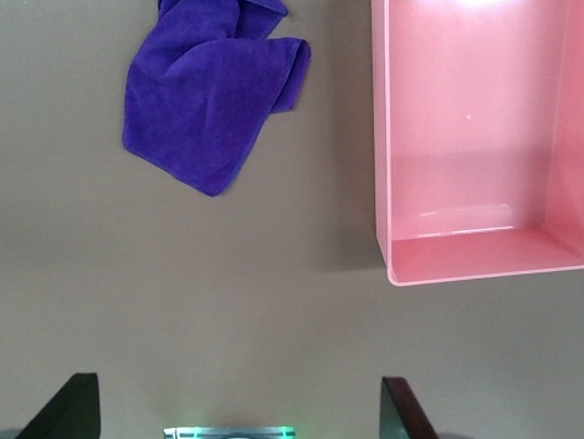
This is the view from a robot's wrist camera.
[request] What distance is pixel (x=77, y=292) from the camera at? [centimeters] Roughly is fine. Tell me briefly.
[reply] 63 centimetres.
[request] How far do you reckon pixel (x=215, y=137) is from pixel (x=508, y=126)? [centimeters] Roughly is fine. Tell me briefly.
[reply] Estimated: 35 centimetres.
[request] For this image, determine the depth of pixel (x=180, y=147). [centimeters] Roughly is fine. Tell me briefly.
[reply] Depth: 56 centimetres.
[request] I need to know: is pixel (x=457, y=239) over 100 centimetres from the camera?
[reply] no
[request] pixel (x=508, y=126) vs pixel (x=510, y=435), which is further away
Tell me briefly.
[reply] Pixel (x=510, y=435), I'd say.
